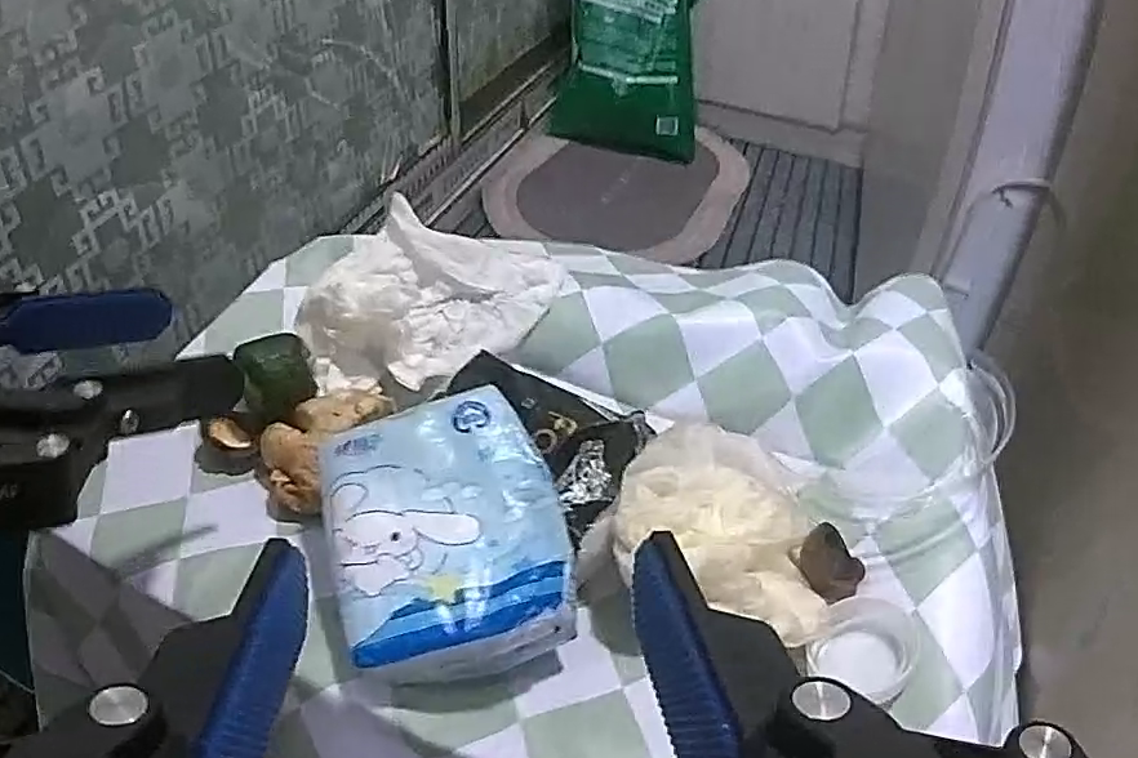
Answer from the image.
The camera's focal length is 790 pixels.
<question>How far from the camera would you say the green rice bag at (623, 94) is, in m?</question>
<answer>That's 1.308 meters.</answer>
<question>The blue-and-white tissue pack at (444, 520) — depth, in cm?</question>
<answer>The blue-and-white tissue pack at (444, 520) sits about 19.6 centimeters away.</answer>
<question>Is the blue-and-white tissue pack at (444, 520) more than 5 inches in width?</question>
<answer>No.</answer>
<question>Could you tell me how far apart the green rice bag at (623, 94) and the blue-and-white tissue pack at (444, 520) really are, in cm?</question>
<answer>Just about 124.2 centimeters.</answer>
